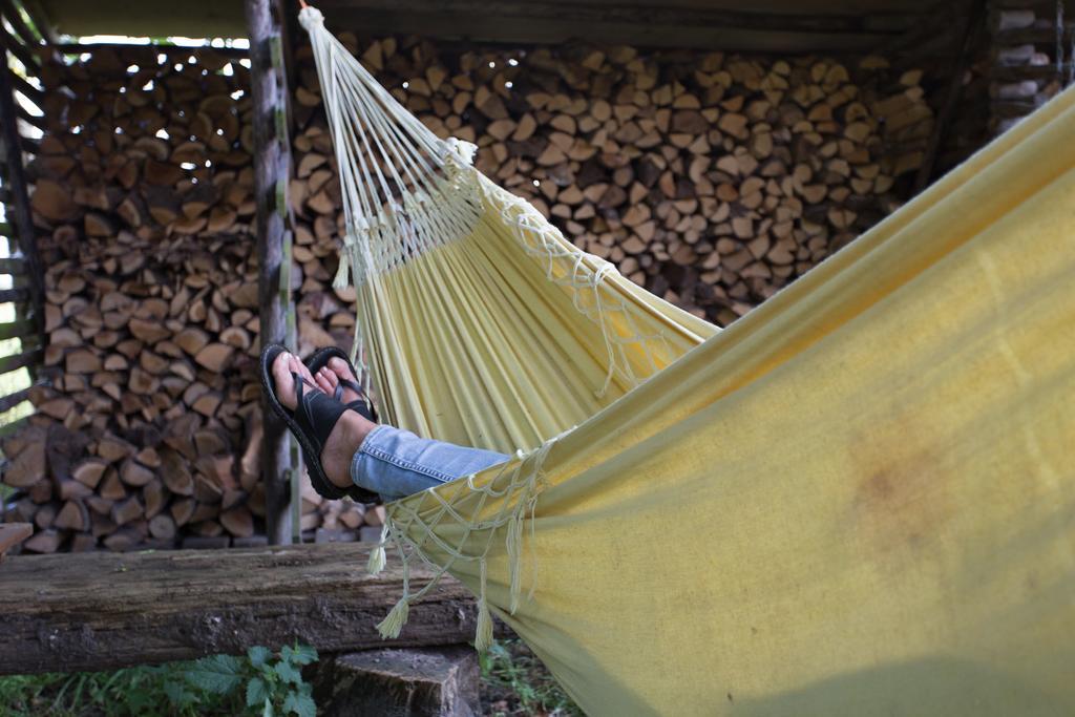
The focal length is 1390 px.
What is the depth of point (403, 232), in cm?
215.9
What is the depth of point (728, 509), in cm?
146.3
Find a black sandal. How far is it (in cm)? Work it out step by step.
Location: (310, 426)
Edge pixels: (267, 346), (360, 502)
Size in pixels = sqrt((360 - 267)^2 + (502 - 346)^2) = 182 px
Physical size ≈ 26.0 cm
Depth = focal length * physical size / size in pixels = 1390 * 26.0 / 182 = 198.6 cm
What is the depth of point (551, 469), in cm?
159.4
